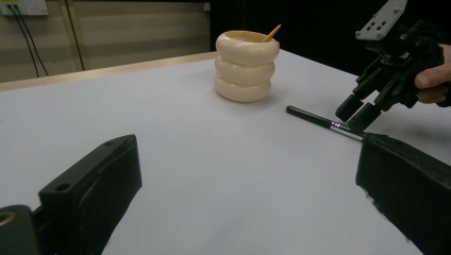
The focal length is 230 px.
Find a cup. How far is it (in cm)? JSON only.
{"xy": [245, 67], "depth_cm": 35.6}
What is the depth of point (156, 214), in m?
0.201
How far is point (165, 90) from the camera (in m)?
0.401
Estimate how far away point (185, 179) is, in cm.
23.8
